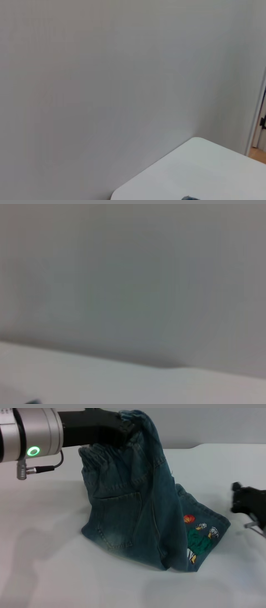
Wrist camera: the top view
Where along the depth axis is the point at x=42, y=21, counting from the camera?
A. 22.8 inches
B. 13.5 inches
B
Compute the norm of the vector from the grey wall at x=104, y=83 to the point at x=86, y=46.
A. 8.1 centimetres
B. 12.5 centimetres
A
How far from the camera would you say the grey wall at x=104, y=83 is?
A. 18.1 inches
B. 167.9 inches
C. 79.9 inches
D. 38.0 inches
A
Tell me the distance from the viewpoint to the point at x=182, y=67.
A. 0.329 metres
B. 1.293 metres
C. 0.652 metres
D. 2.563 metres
C
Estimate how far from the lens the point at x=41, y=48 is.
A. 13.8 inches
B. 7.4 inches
A
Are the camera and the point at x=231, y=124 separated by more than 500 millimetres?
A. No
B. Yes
B
